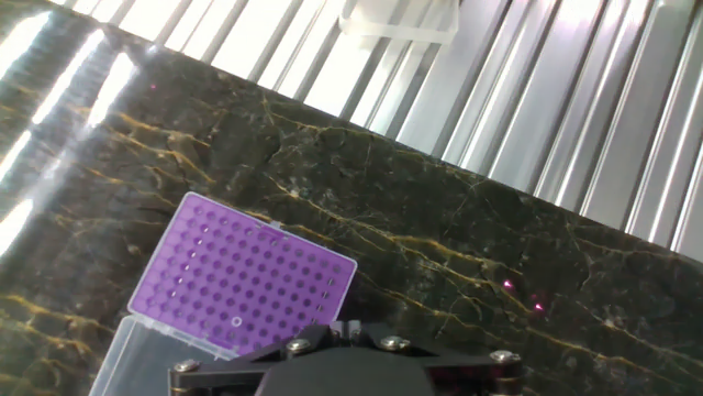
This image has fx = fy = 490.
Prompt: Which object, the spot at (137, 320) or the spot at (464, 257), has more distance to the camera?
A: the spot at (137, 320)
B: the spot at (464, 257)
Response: B: the spot at (464, 257)

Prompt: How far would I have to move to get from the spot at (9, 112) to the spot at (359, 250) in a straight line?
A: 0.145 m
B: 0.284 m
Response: B: 0.284 m

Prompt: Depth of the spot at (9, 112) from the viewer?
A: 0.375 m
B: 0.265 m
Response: A: 0.375 m

